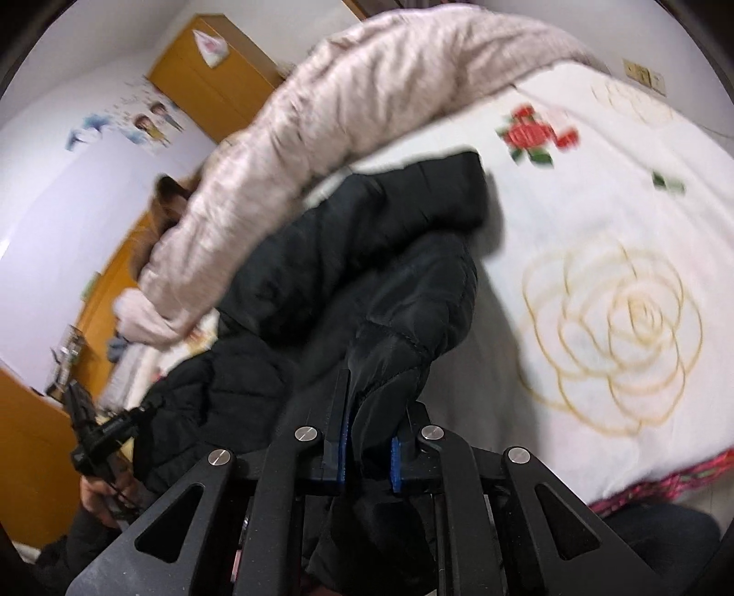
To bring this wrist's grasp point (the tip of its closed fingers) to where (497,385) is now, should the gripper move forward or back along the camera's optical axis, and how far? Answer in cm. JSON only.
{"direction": "forward", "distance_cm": 9.3}

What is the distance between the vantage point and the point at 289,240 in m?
0.38

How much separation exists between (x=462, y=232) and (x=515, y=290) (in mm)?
96

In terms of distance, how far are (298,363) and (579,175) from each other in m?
0.44

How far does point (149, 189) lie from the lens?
4.832 ft

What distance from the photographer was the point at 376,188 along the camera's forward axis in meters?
0.34

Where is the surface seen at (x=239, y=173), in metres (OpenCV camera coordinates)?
(-0.325, -0.347, 0.619)

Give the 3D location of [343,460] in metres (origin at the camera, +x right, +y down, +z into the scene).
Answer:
(-0.006, 0.043, 0.071)

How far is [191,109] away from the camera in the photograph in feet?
5.75

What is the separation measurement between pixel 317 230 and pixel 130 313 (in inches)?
37.64

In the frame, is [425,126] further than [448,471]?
Yes

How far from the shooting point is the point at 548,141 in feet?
0.98

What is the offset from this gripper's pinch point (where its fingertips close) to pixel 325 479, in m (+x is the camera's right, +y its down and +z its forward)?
(-0.012, 0.009, -0.065)

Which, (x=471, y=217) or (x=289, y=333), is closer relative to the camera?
(x=471, y=217)

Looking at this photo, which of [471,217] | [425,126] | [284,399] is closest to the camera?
[471,217]

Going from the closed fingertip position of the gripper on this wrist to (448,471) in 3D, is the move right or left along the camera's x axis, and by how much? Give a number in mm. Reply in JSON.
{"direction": "right", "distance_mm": 20}

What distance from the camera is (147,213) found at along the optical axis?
4.347 feet

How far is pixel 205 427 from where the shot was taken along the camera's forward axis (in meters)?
0.30

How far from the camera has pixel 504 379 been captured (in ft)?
0.72

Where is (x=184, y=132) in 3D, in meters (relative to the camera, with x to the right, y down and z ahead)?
(-1.624, -1.578, 1.776)

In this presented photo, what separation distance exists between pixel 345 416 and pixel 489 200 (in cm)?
34.6

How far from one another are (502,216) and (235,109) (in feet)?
8.54

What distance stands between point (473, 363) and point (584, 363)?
10.6cm

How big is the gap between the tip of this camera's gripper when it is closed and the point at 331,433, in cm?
5.2

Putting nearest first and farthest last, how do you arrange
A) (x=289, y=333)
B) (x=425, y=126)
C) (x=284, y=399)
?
(x=284, y=399)
(x=289, y=333)
(x=425, y=126)

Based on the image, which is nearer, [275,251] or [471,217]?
[471,217]

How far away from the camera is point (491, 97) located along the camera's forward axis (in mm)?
445
